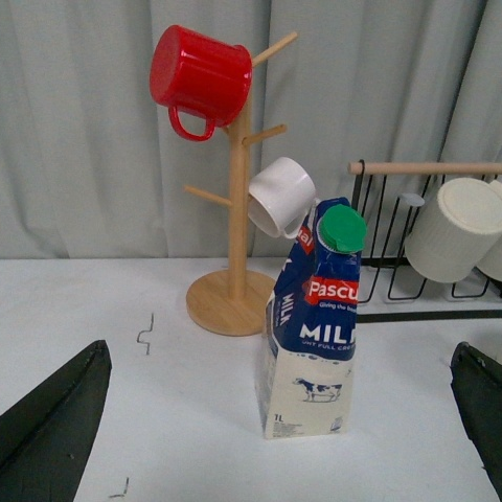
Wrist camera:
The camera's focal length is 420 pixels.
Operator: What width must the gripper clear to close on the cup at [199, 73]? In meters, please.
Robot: Looks like 0.085 m.
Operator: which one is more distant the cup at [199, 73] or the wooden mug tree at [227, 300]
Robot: The wooden mug tree sits farther back.
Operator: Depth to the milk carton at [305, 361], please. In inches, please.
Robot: Estimated at 12.1 in.
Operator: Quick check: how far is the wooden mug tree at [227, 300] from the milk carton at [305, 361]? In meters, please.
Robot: Somewhere around 0.223 m.
